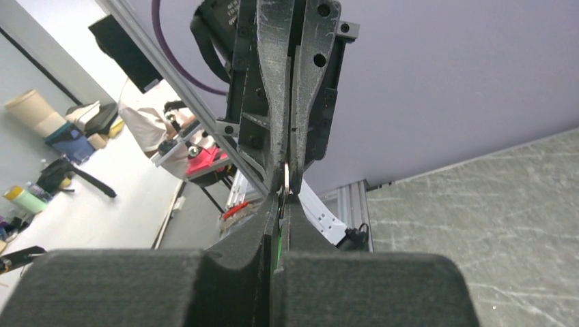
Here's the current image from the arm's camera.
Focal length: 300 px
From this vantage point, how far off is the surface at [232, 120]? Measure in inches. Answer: Approximately 8.1 inches
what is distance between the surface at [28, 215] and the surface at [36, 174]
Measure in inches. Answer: Approximately 16.1 inches
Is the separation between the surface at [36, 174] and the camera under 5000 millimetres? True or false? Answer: True
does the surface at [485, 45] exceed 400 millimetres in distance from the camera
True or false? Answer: True
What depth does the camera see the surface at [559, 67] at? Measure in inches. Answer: Approximately 26.4 inches
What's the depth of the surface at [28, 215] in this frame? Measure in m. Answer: Approximately 2.035 metres
